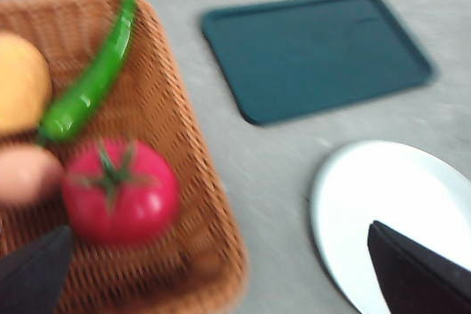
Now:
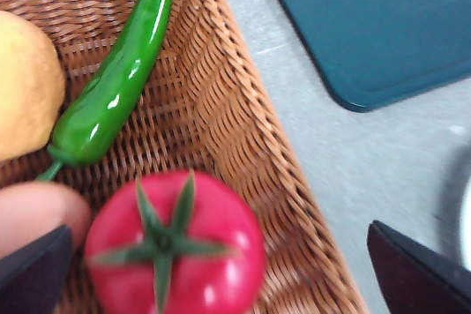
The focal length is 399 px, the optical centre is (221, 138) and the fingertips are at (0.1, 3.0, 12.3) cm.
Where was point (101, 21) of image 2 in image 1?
[80, 50]
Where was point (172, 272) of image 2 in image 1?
[118, 196]
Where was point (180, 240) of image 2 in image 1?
[125, 178]
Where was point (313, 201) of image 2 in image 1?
[212, 167]
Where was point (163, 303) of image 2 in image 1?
[111, 214]
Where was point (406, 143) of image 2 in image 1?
[289, 149]
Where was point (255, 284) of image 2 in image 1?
[170, 211]
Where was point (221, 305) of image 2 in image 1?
[148, 219]
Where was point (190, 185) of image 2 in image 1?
[133, 148]
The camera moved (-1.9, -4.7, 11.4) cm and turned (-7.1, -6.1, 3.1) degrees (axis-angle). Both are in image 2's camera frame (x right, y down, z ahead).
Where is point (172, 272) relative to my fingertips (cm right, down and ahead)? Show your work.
In image 1: (118, 196)
Lens distortion: small
With the camera's turn undone = (118, 196) rotated by (7.1, 6.1, -3.1) degrees = (165, 150)
Shift in y = 150 - 272 = -122 px
Pixels from centre = 150 - 138 = 12 px
Depth = (focal length * move down - pixels from centre * move ahead) / shift = (399 * (-4.7) - 12 * 11.4) / (-122) = (-1875.3 - 136.8) / (-122) = -2012.1 / (-122) = 16.5 cm
Right of the camera = (x - centre x) * depth / focal length = (172 - 221) * 16.5 / 399 = -2.0 cm
Down from the camera = (y - centre y) * depth / focal length = (272 - 138) * 16.5 / 399 = 5.5 cm
Offset = (right, down, depth) - fingertips = (-2.0, 5.5, 16.5) - (0.1, 3.0, 12.3) = (-2.1, 2.5, 4.2) cm
Between the fingers? no
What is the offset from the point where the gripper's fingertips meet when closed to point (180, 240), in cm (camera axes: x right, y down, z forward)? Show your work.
In image 1: (125, 178)
Lens distortion: small
With the camera's turn undone = (125, 178) rotated by (7.1, 6.1, -3.1) degrees = (170, 132)
Shift in y = 132 - 240 = -108 px
Pixels from centre = 132 - 138 = -6 px
Depth = (focal length * move down - pixels from centre * move ahead) / shift = (399 * (-4.7) - (-6) * 11.4) / (-108) = (-1875.3 - (-68.4)) / (-108) = -1806.9 / (-108) = 16.7 cm
Right of the camera = (x - centre x) * depth / focal length = (180 - 221) * 16.7 / 399 = -1.7 cm
Down from the camera = (y - centre y) * depth / focal length = (240 - 138) * 16.7 / 399 = 4.3 cm
Offset = (right, down, depth) - fingertips = (-1.7, 4.3, 16.7) - (0.1, 3.0, 12.3) = (-1.8, 1.3, 4.4) cm
Between the fingers? no
